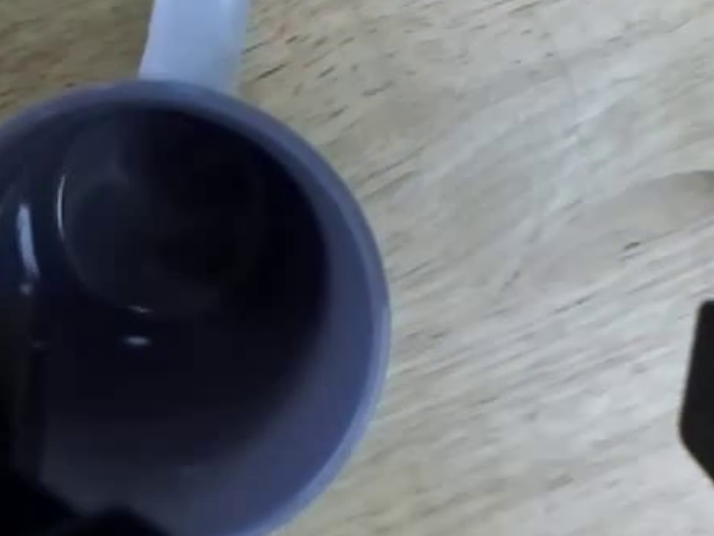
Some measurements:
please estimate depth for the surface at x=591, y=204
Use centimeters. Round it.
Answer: 34 centimeters
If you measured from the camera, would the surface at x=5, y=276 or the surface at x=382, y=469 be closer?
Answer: the surface at x=5, y=276
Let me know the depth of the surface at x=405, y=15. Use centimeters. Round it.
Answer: 32 centimeters
